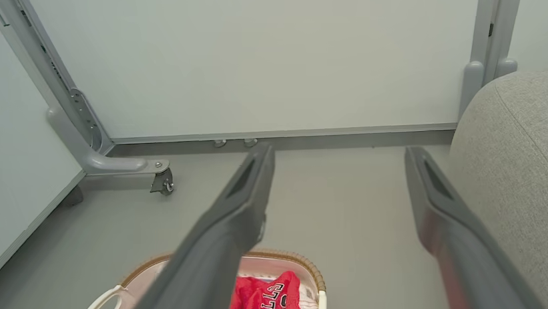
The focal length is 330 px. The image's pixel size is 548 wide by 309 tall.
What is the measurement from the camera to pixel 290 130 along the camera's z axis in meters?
0.839

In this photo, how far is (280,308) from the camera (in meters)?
0.450

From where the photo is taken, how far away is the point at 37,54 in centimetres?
77.4

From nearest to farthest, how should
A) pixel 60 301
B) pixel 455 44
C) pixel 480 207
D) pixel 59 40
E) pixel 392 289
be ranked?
pixel 480 207
pixel 392 289
pixel 455 44
pixel 60 301
pixel 59 40

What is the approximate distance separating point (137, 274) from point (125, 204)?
406mm

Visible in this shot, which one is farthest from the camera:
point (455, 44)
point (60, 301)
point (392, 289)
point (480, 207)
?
point (60, 301)

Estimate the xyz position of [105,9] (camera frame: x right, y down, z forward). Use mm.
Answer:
(-360, -312, 734)

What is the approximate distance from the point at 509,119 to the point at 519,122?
16 mm

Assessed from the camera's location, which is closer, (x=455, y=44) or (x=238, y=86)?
(x=455, y=44)

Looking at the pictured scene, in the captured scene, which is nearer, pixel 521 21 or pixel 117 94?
pixel 521 21

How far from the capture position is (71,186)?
2.758 feet

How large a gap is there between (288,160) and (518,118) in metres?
0.596

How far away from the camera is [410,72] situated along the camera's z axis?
0.673 m

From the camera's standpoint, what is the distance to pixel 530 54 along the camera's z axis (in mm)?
593

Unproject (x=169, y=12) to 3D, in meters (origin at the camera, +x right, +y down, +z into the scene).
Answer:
(-0.219, -0.301, 0.707)

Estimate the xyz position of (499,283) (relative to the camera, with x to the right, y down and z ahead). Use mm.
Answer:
(43, 25, 58)

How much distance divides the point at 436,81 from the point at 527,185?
1.483ft

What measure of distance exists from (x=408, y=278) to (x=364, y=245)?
0.100m

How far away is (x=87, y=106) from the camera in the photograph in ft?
2.970

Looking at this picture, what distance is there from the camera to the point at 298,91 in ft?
2.503

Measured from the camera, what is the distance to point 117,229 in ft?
2.663

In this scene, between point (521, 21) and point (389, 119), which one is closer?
point (521, 21)
